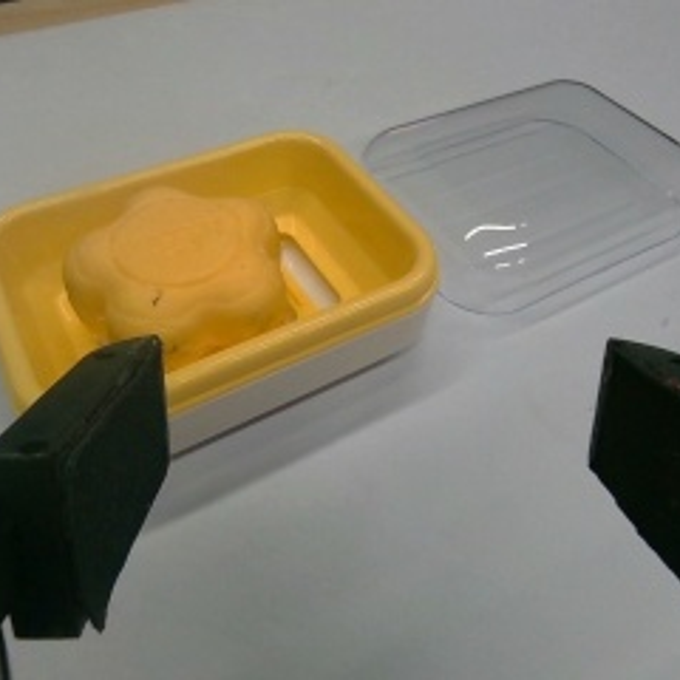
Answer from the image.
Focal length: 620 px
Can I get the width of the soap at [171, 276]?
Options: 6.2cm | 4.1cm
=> 6.2cm
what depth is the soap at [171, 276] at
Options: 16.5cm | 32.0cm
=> 16.5cm
